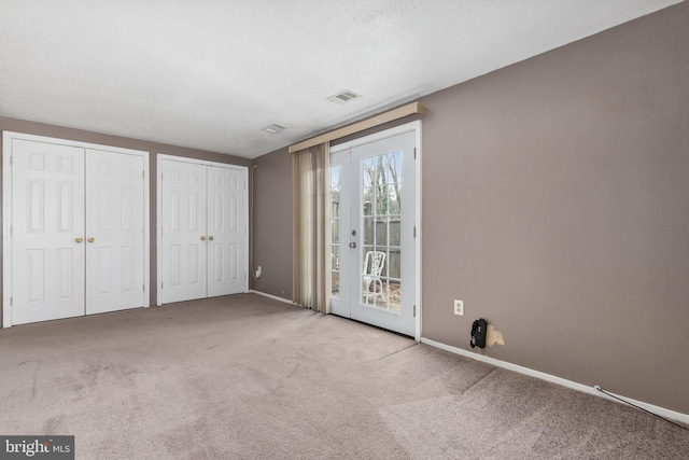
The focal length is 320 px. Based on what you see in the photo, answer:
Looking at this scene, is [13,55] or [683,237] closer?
[683,237]

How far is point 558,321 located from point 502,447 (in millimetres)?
1063

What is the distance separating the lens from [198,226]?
16.3ft

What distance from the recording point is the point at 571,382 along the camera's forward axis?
84.8 inches

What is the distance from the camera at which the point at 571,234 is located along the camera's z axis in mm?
2172

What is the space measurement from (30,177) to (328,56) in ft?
12.7

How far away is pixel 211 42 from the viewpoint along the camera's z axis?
217 cm

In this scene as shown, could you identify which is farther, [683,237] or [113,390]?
[113,390]

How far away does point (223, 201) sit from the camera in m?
5.25

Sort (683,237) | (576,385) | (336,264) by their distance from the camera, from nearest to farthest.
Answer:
(683,237) < (576,385) < (336,264)

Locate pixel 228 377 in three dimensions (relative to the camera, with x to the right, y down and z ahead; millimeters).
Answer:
(-857, 1093, 2348)

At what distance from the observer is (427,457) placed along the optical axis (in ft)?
4.96

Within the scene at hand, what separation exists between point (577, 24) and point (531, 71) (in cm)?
40

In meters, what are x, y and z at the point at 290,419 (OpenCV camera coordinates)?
(-0.31, 1.09, 1.82)

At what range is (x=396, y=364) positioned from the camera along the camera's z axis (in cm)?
256

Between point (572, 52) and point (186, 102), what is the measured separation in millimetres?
3314

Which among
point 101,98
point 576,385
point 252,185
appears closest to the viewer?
point 576,385

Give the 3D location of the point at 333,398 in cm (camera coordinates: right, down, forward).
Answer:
(-7, 109, 205)

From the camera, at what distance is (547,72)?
7.51 feet

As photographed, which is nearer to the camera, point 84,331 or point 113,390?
point 113,390

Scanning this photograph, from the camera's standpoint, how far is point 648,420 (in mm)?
1777

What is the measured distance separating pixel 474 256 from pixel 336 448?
1.81 metres

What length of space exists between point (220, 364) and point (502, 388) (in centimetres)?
213
